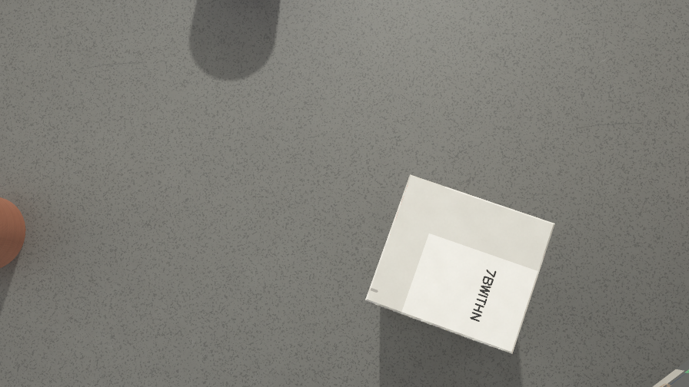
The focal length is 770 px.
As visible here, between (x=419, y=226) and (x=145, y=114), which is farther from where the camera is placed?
(x=145, y=114)

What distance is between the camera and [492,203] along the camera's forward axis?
396 mm

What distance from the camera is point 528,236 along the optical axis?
1.284ft

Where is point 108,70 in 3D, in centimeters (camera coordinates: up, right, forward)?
(10.1, -19.4, 62.9)

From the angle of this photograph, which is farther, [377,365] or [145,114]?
[145,114]

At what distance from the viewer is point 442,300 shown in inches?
15.35

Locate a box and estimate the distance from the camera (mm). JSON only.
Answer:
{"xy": [460, 263], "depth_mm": 392}

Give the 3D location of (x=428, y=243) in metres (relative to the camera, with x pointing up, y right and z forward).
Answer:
(-0.026, 0.043, 0.395)

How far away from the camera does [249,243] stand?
0.595 metres

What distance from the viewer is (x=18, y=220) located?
605 mm

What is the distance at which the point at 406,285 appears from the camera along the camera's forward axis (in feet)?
1.289

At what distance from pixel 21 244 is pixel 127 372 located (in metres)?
0.134

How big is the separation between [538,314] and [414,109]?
182 mm

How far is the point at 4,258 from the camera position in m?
0.597

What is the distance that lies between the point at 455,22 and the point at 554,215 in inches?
6.73

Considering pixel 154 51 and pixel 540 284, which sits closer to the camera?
pixel 540 284

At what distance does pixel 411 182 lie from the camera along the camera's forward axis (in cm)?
40.1

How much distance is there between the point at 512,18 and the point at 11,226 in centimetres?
42.3
